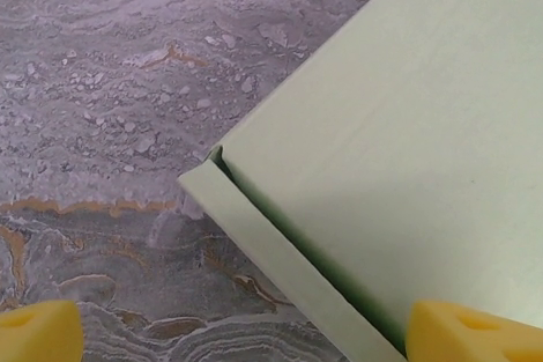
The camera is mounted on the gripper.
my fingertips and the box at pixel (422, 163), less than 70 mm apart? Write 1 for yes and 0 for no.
1
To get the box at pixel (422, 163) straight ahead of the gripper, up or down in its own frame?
up
